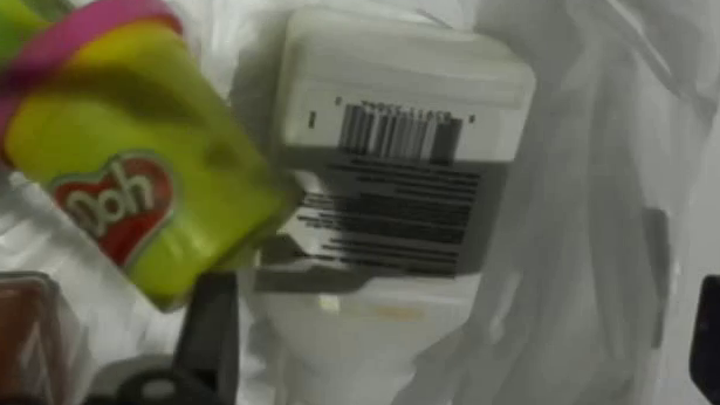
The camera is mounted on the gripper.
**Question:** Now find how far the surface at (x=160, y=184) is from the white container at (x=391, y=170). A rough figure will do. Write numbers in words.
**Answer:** Five centimetres.

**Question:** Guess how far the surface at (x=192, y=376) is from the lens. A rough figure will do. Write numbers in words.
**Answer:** Twelve centimetres.

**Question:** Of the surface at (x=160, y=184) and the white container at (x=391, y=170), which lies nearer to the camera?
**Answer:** The surface at (x=160, y=184).

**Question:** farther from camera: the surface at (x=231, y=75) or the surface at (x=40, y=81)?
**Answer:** The surface at (x=231, y=75).

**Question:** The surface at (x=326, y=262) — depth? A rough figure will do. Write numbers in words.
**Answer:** Twenty centimetres.

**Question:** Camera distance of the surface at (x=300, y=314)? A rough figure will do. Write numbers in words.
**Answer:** Twenty-one centimetres.

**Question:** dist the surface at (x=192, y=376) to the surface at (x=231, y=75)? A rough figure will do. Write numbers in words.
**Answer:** Eleven centimetres.

